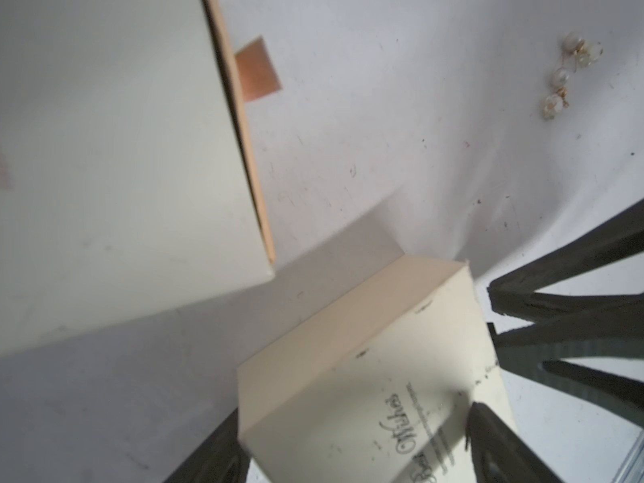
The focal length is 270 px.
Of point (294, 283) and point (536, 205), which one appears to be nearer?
point (294, 283)

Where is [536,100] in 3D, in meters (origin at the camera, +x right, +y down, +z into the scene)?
(0.115, -0.071, 0.141)

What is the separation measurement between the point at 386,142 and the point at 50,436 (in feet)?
0.47

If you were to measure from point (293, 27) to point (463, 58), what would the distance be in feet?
0.26

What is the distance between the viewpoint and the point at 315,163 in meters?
0.10

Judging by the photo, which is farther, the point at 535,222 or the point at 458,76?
the point at 535,222

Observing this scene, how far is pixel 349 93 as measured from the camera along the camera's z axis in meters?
0.10

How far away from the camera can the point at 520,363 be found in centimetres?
10.1

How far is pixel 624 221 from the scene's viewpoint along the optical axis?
90mm

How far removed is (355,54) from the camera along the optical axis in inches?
3.98

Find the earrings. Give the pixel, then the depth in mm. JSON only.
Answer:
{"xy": [564, 75], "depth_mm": 143}

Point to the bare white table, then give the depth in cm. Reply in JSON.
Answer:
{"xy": [398, 134], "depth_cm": 11.2}

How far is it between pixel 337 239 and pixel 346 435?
6.2cm

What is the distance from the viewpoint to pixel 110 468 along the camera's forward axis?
0.09 m

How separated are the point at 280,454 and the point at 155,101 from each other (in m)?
0.09

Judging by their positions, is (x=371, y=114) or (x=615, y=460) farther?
(x=615, y=460)

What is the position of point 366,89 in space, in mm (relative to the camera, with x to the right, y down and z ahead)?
(17, -54, 104)

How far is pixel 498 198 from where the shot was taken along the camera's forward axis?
0.14 m

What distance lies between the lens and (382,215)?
0.11m
